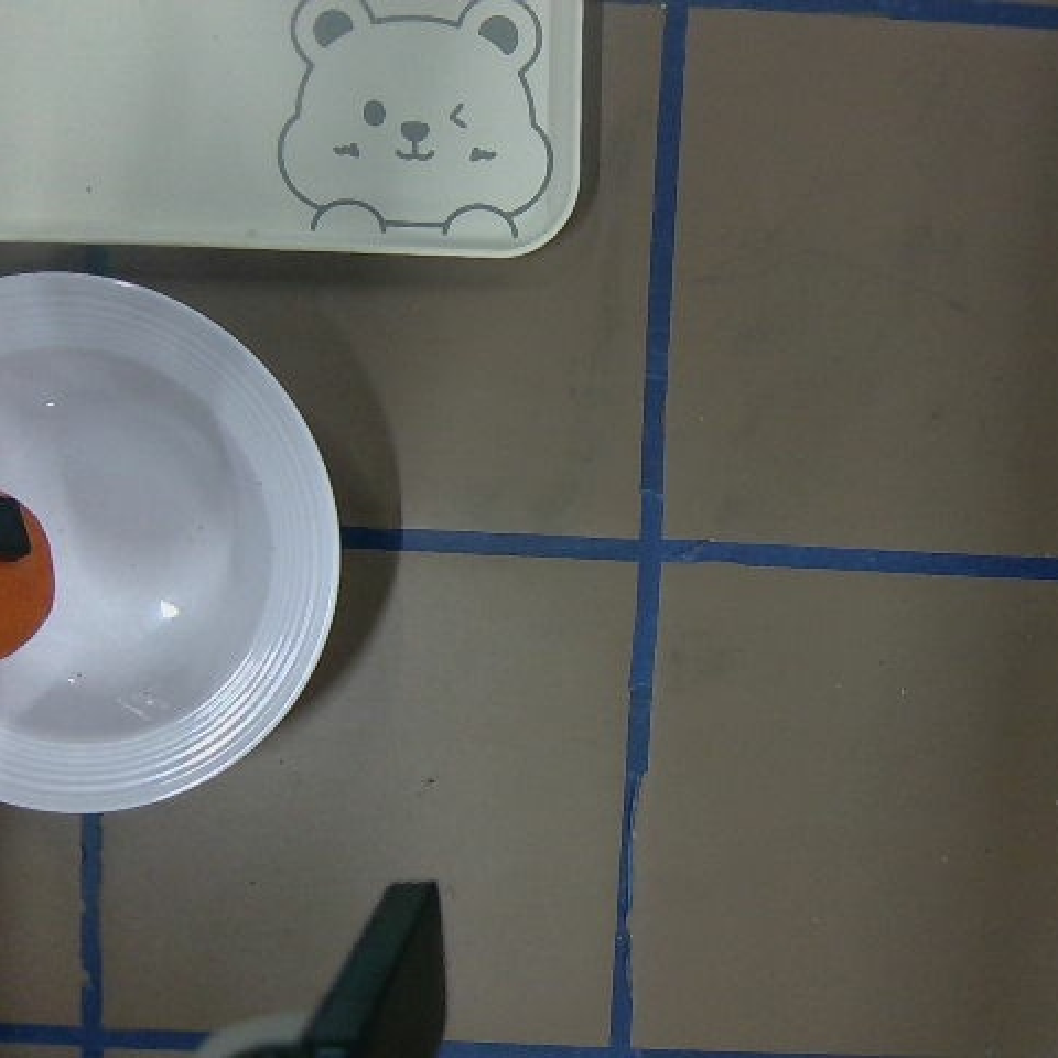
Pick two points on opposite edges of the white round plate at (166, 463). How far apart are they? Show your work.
True size ≈ 21.7 cm
Edge pixels: (150, 292), (150, 801)
Size in pixels = 801 - 292 = 509 px
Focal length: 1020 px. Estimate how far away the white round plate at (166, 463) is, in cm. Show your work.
Depth = focal length × true size / size in pixels = 1020 × 21.7 / 509 = 43.5 cm
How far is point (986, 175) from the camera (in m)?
0.446
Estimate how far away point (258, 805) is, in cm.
46.4
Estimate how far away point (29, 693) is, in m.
0.442
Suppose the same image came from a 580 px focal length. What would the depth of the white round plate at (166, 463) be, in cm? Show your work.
Depth = focal length × true size / size in pixels = 580 × 21.7 / 509 = 24.7 cm
